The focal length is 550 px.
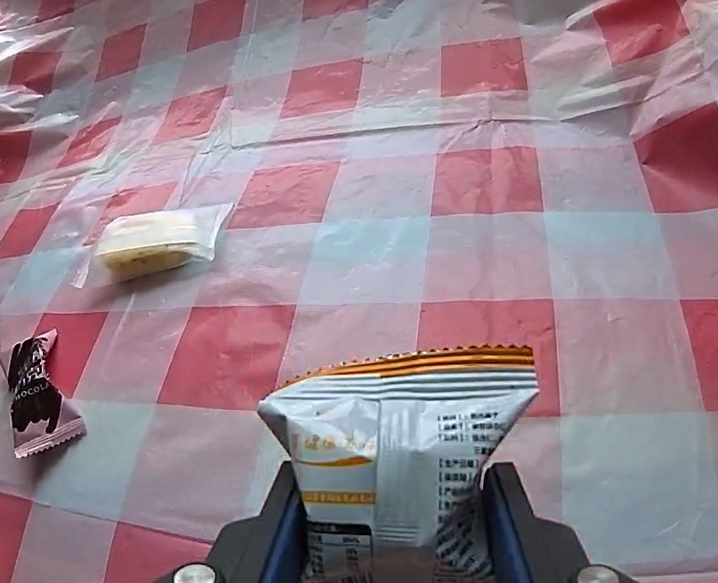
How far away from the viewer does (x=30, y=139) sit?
1.502 feet

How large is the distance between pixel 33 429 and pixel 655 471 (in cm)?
26.4

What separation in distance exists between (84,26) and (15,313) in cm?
36.5

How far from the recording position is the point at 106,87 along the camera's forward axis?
46.8 centimetres

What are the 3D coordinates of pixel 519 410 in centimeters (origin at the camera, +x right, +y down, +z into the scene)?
(3.2, 2.4, 10.6)

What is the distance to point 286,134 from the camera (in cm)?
35.3

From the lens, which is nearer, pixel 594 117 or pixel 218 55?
pixel 594 117

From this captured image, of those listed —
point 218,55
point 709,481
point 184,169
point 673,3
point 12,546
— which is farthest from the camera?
point 218,55

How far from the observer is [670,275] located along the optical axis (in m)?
0.214

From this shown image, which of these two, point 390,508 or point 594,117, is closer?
point 390,508

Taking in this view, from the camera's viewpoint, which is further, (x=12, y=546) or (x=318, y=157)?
(x=318, y=157)

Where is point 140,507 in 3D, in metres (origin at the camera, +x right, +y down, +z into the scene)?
(-0.090, 0.085, 0.197)

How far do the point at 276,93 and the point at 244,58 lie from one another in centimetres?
6.4

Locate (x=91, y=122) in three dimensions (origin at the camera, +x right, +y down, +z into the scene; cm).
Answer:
(-25.3, -16.3, 45.7)

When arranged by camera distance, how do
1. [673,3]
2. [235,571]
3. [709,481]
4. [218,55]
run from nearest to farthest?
[235,571], [709,481], [673,3], [218,55]

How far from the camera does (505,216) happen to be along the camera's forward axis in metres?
0.258

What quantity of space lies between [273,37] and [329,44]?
0.056 meters

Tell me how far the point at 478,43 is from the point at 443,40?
0.084 ft

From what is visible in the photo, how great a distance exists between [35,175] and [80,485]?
343 millimetres

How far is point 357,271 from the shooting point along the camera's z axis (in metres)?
0.256

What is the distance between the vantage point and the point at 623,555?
0.480 ft

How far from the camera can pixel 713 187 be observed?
0.759ft

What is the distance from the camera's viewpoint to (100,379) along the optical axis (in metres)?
0.248
